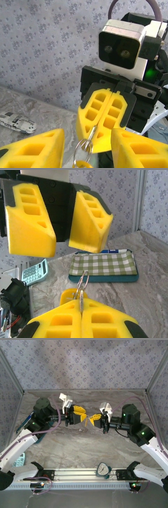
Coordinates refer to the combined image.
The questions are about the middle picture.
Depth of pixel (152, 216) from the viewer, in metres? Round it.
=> About 0.79 metres
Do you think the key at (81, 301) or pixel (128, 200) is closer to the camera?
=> The key at (81, 301)
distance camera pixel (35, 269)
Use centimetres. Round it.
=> About 68 centimetres
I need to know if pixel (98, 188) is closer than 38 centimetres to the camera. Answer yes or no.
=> No
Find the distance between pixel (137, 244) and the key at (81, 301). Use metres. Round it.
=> About 0.76 metres
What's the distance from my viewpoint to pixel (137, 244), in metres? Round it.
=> About 0.78 metres
